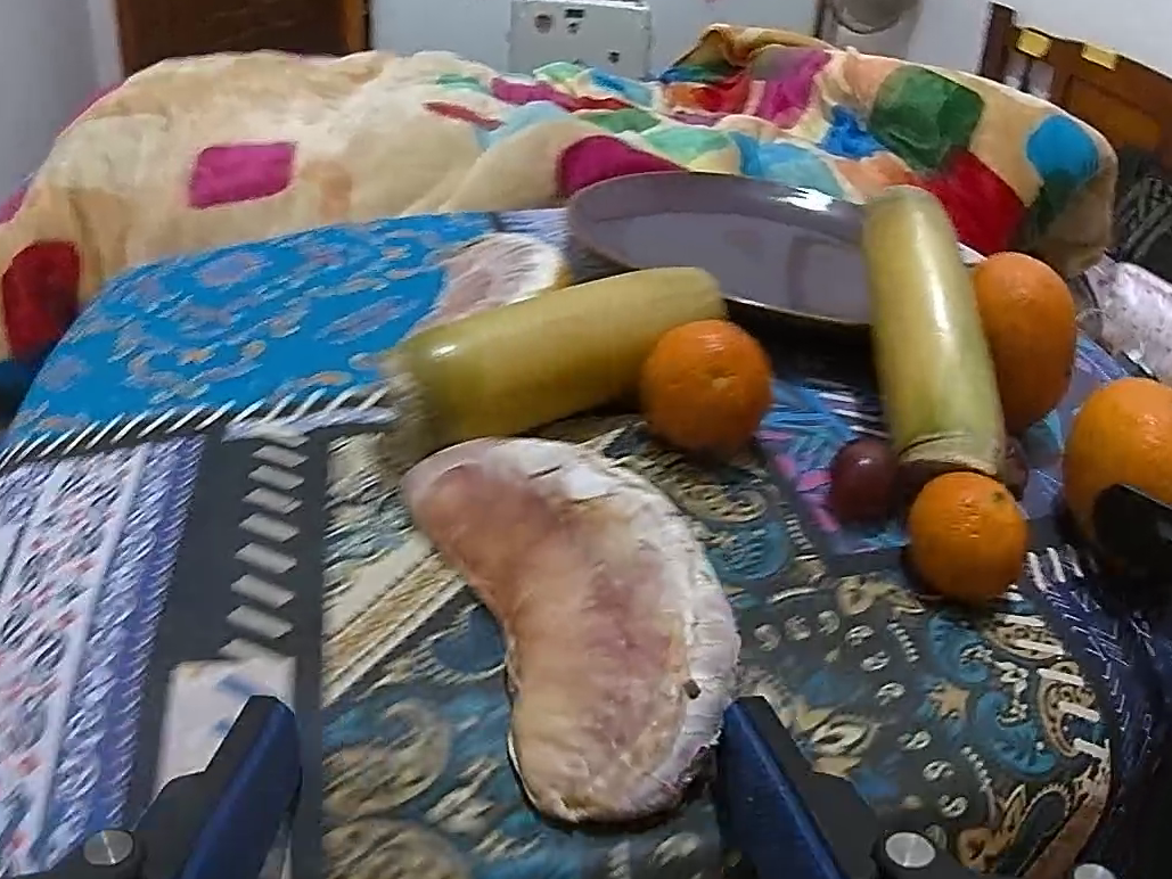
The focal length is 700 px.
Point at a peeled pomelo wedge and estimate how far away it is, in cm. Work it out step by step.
Position in the image: (603, 590)
Opposite edges: (507, 648), (710, 566)
Span in pixels = sqrt((710 - 507)^2 + (648 - 566)^2) = 219 px
Physical span: about 4.2 cm
Distance = focal length * physical span / span in pixels = 700 * 4.2 / 219 = 13.4 cm
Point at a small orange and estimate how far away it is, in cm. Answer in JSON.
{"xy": [704, 385], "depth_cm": 17.4}
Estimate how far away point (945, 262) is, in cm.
17.4
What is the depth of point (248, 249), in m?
0.305
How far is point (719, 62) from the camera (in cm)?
98.0
